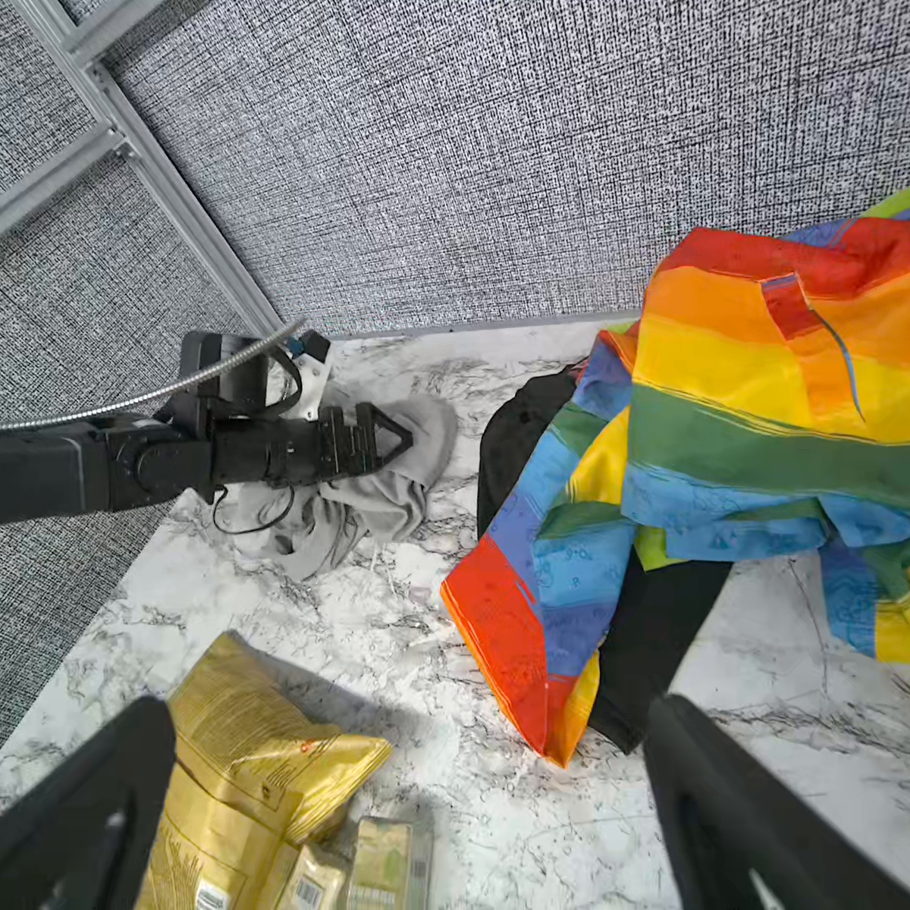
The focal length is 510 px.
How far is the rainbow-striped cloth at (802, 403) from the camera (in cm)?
33.1
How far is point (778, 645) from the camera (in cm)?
34.1
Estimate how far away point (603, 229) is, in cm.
58.4
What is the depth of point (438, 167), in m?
0.624
